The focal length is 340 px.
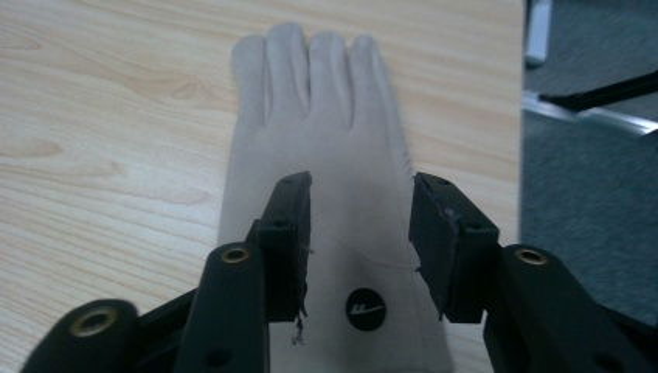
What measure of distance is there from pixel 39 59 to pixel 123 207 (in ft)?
0.425

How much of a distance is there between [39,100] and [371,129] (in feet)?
0.605

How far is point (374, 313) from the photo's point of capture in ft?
0.403

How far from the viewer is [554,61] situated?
1070 mm

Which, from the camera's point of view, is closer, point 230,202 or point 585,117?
point 230,202

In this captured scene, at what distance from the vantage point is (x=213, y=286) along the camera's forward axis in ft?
0.205

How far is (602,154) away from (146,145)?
3.638ft

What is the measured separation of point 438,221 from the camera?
0.082 m

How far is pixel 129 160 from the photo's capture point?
0.166 metres

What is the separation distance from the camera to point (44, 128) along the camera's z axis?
176 millimetres

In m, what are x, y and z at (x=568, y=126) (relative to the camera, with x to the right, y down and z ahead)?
(0.684, -0.172, 0.948)

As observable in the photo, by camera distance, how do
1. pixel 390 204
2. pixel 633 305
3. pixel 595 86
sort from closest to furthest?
pixel 390 204
pixel 633 305
pixel 595 86

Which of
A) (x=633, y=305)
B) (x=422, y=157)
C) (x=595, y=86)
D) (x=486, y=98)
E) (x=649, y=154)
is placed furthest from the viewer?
(x=595, y=86)

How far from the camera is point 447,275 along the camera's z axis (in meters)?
0.076

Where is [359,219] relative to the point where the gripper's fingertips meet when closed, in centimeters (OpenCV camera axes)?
(0.4, 0.5, 2.7)

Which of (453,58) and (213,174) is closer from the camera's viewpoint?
(213,174)

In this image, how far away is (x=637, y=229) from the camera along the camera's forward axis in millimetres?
791

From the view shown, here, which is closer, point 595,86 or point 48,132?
point 48,132

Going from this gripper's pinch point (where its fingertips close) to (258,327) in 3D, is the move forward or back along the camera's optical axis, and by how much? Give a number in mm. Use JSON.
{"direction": "back", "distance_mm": 59}

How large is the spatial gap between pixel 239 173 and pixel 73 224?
0.075 m

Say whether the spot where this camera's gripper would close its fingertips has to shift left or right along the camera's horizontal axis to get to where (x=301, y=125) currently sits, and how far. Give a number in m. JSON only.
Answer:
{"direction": "left", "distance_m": 0.022}

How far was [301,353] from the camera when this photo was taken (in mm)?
106

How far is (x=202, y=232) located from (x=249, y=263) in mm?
87

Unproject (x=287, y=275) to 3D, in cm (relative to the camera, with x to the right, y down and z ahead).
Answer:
(-0.9, 2.0, 7.5)

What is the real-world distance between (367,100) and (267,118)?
5.3 centimetres

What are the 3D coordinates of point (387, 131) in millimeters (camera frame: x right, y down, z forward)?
(30, -28, 169)

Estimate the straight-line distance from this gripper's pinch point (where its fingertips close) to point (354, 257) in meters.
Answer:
0.021
